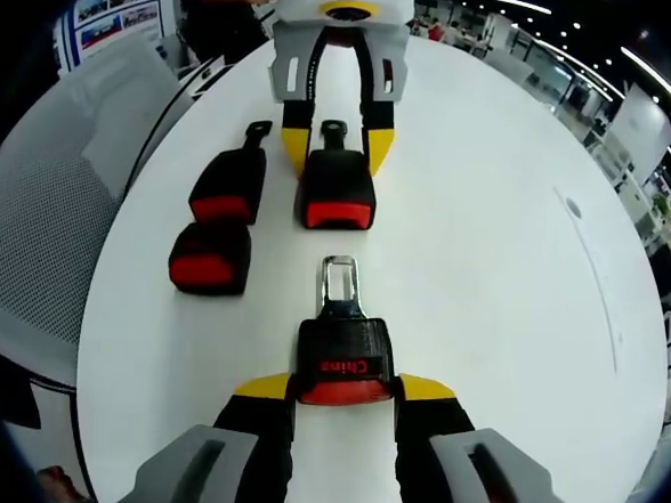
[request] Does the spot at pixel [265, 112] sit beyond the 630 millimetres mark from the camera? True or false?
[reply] False
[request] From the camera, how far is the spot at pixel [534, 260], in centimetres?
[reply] 19.0 centimetres
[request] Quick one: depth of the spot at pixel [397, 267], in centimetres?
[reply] 17.3 centimetres
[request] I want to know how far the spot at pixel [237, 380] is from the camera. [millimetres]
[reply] 125 millimetres
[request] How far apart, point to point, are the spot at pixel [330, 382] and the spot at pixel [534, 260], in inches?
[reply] 9.2 inches
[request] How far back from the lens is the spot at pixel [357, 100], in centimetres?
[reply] 31.1 centimetres
